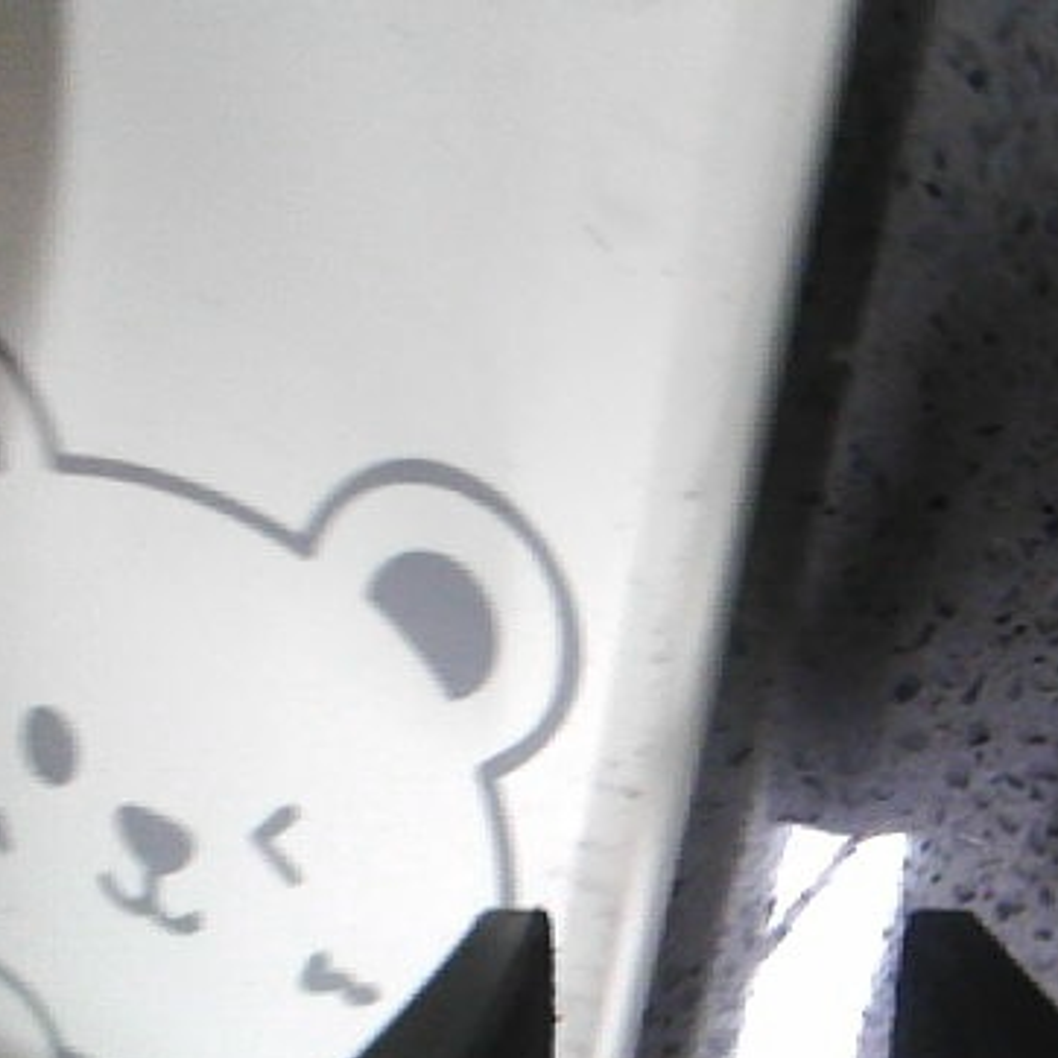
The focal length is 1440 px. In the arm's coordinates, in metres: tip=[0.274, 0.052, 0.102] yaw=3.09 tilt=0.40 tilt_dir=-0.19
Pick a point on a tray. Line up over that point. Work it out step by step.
Tray: at (378, 352)
Where the gripper would land: (829, 878)
Gap right in the image ≈ -0.052 m
Gap up in the image ≈ 0.048 m
Image right, in the arm's axes = (cos(yaw), sin(yaw)) = (cos(3.09), sin(3.09)) = (-0.999, 0.052)
Image up, in the arm's axes = (-sin(yaw), cos(yaw)) = (-0.052, -0.999)
Move = gap right · image right + gap up · image up = -0.052 · (-0.999, 0.052) + 0.048 · (-0.052, -0.999) = (0.049, -0.051) m
Target = tip + move = (0.274, 0.052) + (0.049, -0.051) = (0.323, 0.001) m
Length of the move = √(0.049² + (-0.051)²) = 0.071 m
Lined up before moving (within 0.02 m)? 0.071 ≥ 0.02, so no
